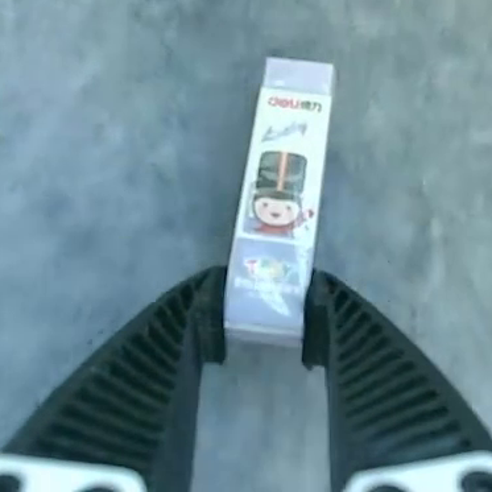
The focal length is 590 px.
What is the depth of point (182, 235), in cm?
13.6
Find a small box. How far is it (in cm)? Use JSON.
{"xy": [272, 257], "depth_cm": 11.9}
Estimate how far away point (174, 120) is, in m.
0.14
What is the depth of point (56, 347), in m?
0.13
